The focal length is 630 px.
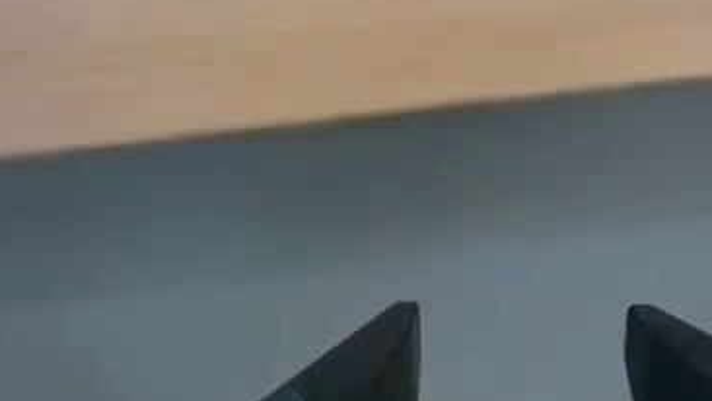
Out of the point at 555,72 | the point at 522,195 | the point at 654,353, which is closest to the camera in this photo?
the point at 654,353

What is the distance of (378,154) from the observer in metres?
0.253

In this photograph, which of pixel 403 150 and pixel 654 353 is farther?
pixel 403 150

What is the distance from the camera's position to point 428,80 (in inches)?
8.11

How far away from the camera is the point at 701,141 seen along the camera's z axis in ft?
0.796

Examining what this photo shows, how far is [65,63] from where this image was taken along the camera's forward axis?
214mm

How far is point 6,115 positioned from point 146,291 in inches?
3.26

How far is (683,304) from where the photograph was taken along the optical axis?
0.820ft

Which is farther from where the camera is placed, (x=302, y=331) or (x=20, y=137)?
(x=302, y=331)

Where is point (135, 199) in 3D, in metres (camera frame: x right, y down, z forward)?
(-0.083, 0.000, 0.262)

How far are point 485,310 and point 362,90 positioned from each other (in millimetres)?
107

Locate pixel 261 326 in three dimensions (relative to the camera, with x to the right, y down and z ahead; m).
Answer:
(-0.037, 0.051, 0.264)

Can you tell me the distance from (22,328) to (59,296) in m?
0.019

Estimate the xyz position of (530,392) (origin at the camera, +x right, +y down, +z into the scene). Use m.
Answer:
(0.074, 0.082, 0.259)

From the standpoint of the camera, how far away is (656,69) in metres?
0.200

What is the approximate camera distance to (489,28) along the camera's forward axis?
20.3cm

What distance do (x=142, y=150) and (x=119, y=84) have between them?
50mm

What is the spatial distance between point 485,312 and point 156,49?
0.155 m

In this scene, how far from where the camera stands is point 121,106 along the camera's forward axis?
214 mm

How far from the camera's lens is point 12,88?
0.216 m

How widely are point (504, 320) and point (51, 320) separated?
0.590 feet

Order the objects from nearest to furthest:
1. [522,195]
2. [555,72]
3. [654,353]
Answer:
[654,353] → [555,72] → [522,195]
